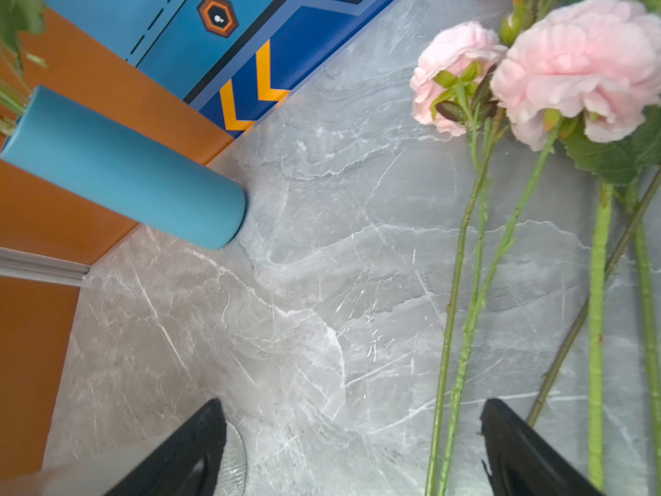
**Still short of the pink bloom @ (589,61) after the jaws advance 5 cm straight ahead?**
yes

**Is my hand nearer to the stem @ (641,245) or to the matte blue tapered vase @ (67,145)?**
the stem

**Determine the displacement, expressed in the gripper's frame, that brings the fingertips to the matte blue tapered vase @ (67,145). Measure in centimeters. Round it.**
25 cm left, 5 cm up, 21 cm forward

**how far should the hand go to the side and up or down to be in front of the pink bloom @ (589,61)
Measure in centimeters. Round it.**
12 cm right, 10 cm up

